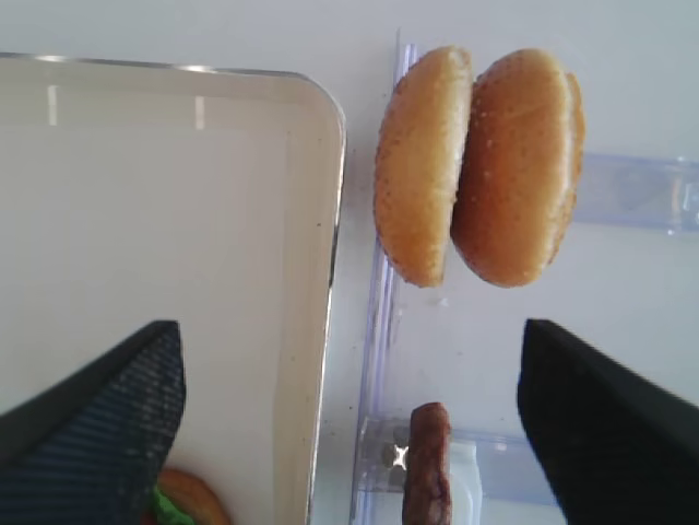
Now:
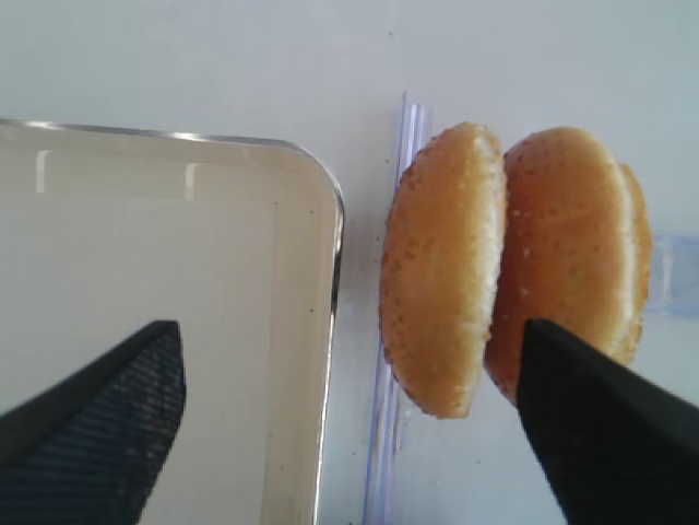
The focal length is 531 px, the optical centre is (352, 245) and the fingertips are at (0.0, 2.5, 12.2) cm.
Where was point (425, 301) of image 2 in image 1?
[406, 175]
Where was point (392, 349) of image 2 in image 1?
[382, 223]
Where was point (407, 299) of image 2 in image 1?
[393, 177]
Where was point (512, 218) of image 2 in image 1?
[480, 118]
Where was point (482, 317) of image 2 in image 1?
[450, 184]
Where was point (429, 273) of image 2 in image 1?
[409, 152]
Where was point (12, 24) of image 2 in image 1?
out of view
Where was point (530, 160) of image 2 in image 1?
[496, 73]
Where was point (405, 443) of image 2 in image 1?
[398, 337]
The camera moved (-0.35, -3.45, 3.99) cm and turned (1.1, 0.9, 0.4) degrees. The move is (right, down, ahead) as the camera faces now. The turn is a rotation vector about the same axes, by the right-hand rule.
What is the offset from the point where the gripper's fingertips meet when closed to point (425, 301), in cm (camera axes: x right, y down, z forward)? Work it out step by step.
In image 1: (406, 175)
Lens distortion: small
Without the rotation = (406, 175) rotated by (-1.1, -0.9, -0.4) degrees = (397, 185)
Disparity in y = 185 - 301 = -116 px
Pixels from centre = 185 - 245 = -60 px
Depth = (focal length × move down - pixels from centre × move ahead) / disparity = (531 × (-3.45) - (-60) × 3.99) / (-116) = (-1831.95 - (-239.4)) / (-116) = -1592.55 / (-116) = 13.7 cm
Right of the camera = (x - centre x) × depth / focal length = (425 - 352) × 13.7 / 531 = 1.9 cm
Down from the camera = (y - centre y) × depth / focal length = (301 - 245) × 13.7 / 531 = 1.4 cm
Offset = (right, down, depth) - fingertips = (1.9, 1.4, 13.7) - (0.0, 2.5, 12.2) = (1.9, -1.1, 1.5) cm
Between the fingers? no
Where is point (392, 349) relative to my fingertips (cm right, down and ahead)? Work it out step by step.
In image 1: (382, 223)
Lens distortion: small
Without the rotation = (382, 223) rotated by (-1.1, -0.9, -0.4) degrees = (374, 233)
Disparity in y = 233 - 349 = -116 px
Pixels from centre = 233 - 245 = -12 px
Depth = (focal length × move down - pixels from centre × move ahead) / disparity = (531 × (-3.45) - (-12) × 3.99) / (-116) = (-1831.95 - (-47.88)) / (-116) = -1784.07 / (-116) = 15.4 cm
Right of the camera = (x - centre x) × depth / focal length = (392 - 352) × 15.4 / 531 = 1.2 cm
Down from the camera = (y - centre y) × depth / focal length = (349 - 245) × 15.4 / 531 = 3.0 cm
Offset = (right, down, depth) - fingertips = (1.2, 3.0, 15.4) - (0.0, 2.5, 12.2) = (1.2, 0.5, 3.2) cm
Between the fingers? no
